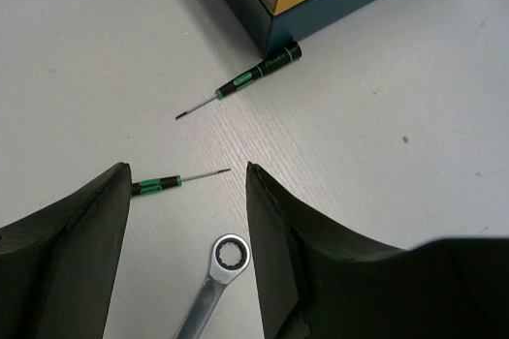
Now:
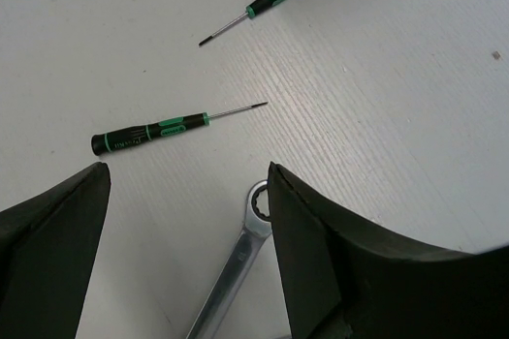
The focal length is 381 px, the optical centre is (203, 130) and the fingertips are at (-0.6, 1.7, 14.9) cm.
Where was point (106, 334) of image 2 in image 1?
out of view
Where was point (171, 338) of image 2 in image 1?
out of view
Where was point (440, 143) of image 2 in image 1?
[365, 206]
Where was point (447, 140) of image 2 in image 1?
[370, 204]
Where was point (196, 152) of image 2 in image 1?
[169, 208]
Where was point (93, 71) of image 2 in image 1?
[83, 134]
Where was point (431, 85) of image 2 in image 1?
[359, 160]
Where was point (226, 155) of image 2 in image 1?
[195, 212]
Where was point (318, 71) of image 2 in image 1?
[272, 144]
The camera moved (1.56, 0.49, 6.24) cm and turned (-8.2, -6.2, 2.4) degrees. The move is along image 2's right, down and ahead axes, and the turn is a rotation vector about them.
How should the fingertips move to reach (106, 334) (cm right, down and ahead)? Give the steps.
Match in image 1: out of view, so can't triangulate
Depth by eye ≈ 30.5 cm
Right of the camera ≈ -7.9 cm
Down from the camera ≈ 16.5 cm
Offset = (right, down, depth) − fingertips = (-7.9, 16.5, 30.5) − (-0.6, 1.7, 14.9) = (-7.3, 14.8, 15.6) cm
Between the fingers? no
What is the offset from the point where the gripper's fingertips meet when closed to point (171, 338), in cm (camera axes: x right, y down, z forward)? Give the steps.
Match in image 1: out of view, so can't triangulate
Depth by eye ≈ 29.6 cm
Right of the camera ≈ -2.6 cm
Down from the camera ≈ 16.3 cm
Offset = (right, down, depth) − fingertips = (-2.6, 16.3, 29.6) − (-0.6, 1.7, 14.9) = (-2.0, 14.6, 14.7) cm
Between the fingers? no
